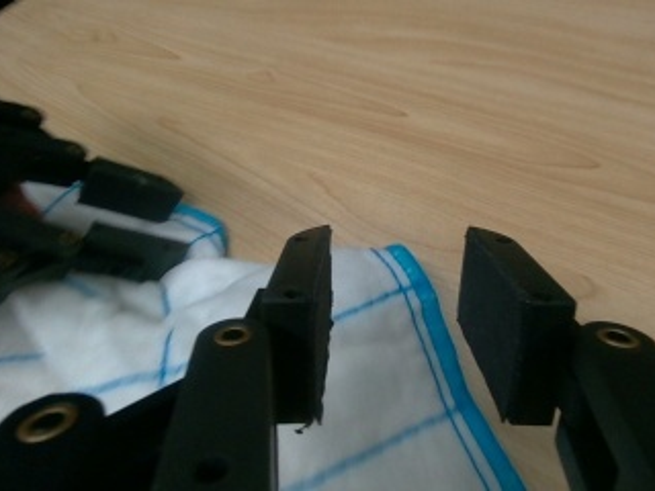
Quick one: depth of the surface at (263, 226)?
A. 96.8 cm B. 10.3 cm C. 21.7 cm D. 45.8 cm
C. 21.7 cm
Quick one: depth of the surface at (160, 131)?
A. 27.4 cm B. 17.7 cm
A. 27.4 cm
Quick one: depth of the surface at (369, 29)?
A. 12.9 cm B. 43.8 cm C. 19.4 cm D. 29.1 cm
D. 29.1 cm
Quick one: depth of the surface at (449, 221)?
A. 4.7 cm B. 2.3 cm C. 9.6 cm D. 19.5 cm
D. 19.5 cm
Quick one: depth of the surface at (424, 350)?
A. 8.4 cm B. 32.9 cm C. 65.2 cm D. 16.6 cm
D. 16.6 cm
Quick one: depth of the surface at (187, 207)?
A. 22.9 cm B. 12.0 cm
A. 22.9 cm
